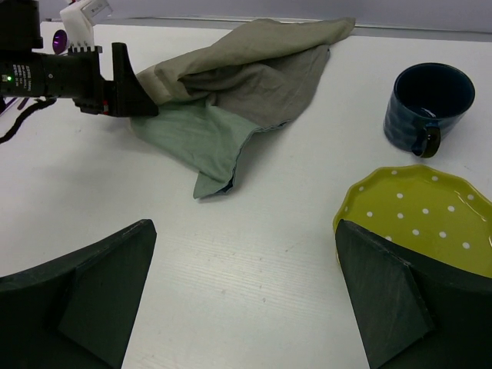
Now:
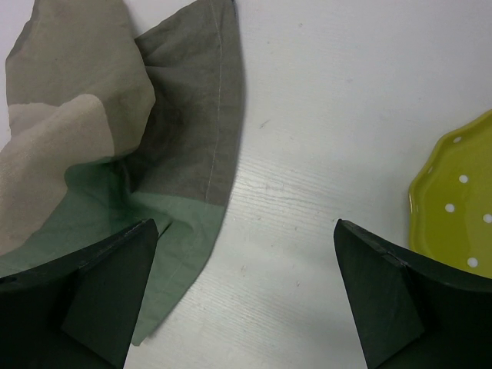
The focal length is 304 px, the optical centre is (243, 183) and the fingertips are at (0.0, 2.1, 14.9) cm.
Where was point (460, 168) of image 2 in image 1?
[366, 207]
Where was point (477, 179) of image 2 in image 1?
[378, 213]
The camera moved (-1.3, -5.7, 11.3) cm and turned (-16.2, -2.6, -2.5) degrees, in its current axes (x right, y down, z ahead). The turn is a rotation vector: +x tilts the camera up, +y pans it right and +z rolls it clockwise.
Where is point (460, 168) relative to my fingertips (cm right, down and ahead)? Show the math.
Match in image 1: (366, 207)
Lens distortion: small
With the camera's turn undone = (366, 207) rotated by (16.2, 2.6, 2.5) degrees = (385, 126)
Disparity in x = 385 - 460 = -75 px
Pixels from centre = 385 - 243 = 142 px
Depth = (focal length * move right - pixels from centre * move ahead) / disparity = (304 * (-1.3) - 142 * 11.3) / (-75) = (-395.2 - 1604.6) / (-75) = -1999.8 / (-75) = 26.7 cm
Right of the camera: about 19.3 cm
Down from the camera: about -1.3 cm
From the fingertips = (right, down, depth) - fingertips = (19.3, -1.3, 26.7) - (0.0, 2.1, 14.9) = (19.3, -3.4, 11.8) cm
Is that point where the fingertips would close? no
